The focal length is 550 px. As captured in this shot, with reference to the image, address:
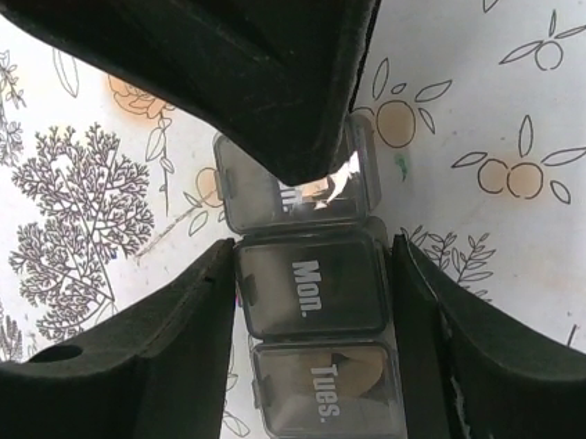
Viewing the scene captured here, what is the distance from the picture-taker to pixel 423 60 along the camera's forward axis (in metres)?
0.139

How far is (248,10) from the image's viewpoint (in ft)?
0.280

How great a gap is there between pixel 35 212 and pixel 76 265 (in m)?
0.025

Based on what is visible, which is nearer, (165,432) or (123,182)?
(165,432)

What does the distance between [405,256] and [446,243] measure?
2.1 cm

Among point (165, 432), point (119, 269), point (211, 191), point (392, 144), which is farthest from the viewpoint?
point (119, 269)

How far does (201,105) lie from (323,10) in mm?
35

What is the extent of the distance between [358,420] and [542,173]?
78mm

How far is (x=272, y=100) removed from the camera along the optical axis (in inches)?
3.98

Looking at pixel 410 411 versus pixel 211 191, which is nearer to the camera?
pixel 410 411

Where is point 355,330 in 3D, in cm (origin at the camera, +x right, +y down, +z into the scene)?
(1.6, 2.7, 13.6)

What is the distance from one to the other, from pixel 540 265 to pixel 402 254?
0.125 feet

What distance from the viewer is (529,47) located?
0.421 ft

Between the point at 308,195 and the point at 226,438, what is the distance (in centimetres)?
10.2

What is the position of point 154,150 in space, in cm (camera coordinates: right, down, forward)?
(-4.4, -2.2, 17.6)

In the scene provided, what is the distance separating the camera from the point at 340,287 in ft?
0.443

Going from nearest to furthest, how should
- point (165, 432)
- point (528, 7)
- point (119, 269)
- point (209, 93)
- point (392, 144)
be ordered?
point (165, 432) < point (209, 93) < point (528, 7) < point (392, 144) < point (119, 269)

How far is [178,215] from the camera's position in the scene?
178mm

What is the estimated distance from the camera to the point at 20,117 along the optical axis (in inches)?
7.64

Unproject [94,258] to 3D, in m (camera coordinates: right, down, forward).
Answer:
(-0.069, 0.013, 0.195)

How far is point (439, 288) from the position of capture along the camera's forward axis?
0.107m

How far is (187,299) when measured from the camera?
0.338 ft

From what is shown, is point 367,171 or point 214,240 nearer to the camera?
point 367,171
